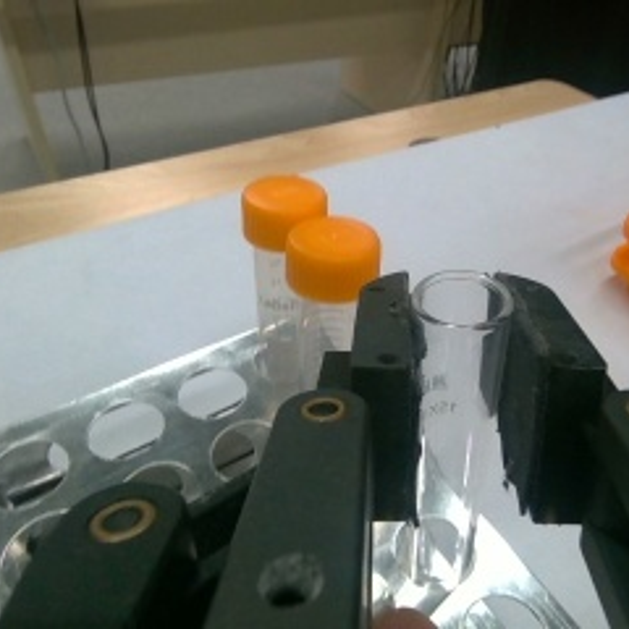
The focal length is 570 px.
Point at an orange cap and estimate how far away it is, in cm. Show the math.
Location: (284, 197)
Opposite edges: (245, 213), (326, 213)
Size in the image = 326 − 245 = 81 px
Real size ≈ 1.9 cm
Distance = focal length × real size ÷ size in the image = 570 × 1.9 ÷ 81 = 13.4 cm
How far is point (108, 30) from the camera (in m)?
1.28
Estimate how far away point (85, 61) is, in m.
1.27
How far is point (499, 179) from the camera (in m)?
0.42
